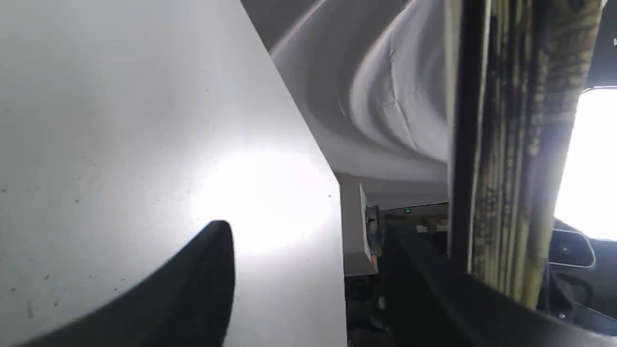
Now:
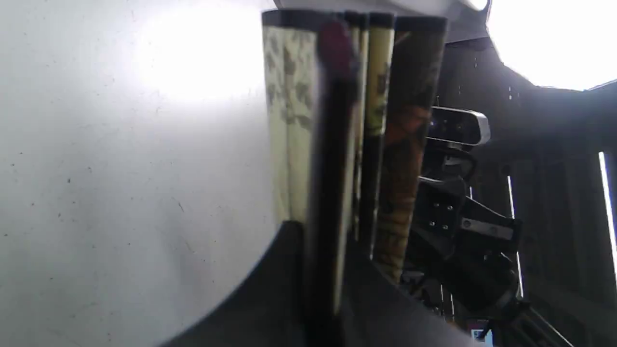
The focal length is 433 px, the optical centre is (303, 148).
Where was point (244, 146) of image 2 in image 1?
[300, 291]
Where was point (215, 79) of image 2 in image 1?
[277, 223]
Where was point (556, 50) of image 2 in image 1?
[606, 202]
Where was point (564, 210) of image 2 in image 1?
out of view
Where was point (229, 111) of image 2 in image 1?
[287, 254]
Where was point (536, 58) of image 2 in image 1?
[586, 210]
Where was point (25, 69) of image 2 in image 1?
[142, 206]
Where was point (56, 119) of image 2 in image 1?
[157, 251]
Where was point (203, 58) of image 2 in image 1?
[268, 203]
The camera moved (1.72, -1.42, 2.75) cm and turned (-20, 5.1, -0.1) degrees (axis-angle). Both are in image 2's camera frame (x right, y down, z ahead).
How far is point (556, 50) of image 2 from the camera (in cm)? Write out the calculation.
In image 1: (606, 202)
Lens distortion: small
With the camera's turn undone = (606, 202) rotated by (20, -5.1, 0.1) degrees = (556, 51)
Disparity in y = 51 − 50 = 1 px, too small to triangulate
Depth by eye ≈ 256.3 cm
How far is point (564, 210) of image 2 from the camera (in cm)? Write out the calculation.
In image 1: out of view, so can't triangulate
Depth by eye ≈ 382.5 cm
